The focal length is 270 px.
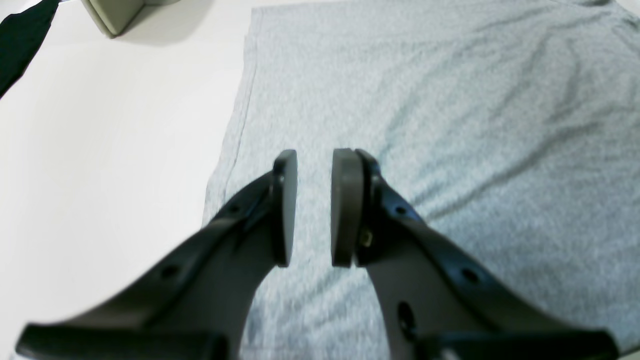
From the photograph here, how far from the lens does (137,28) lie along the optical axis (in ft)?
1.408

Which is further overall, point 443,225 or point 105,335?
point 443,225

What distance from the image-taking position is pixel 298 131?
28.5 cm

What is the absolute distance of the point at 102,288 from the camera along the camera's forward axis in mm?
210

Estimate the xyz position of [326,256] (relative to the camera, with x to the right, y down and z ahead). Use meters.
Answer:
(0.001, 0.061, 0.225)

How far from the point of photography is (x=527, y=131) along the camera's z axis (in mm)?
265

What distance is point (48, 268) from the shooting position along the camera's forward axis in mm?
221

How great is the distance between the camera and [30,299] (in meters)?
0.208

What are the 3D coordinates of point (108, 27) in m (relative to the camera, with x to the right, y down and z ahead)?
(-0.333, -0.239, 0.411)

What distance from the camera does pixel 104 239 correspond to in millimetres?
232

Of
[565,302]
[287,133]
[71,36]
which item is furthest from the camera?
[71,36]

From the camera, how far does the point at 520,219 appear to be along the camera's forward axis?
0.222 metres

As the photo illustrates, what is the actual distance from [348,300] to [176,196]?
0.179 m

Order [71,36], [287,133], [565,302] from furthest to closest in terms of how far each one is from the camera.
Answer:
1. [71,36]
2. [287,133]
3. [565,302]

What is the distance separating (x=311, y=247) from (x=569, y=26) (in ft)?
1.466

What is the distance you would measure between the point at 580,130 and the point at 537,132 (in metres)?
0.043

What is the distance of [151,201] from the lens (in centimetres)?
25.0

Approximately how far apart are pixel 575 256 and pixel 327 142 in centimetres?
22.3

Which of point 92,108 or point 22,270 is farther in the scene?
point 92,108

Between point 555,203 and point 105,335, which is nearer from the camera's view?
point 105,335

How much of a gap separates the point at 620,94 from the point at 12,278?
60.4cm

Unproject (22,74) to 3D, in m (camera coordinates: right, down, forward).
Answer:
(-0.441, -0.158, 0.385)

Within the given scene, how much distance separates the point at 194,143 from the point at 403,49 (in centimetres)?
27.9
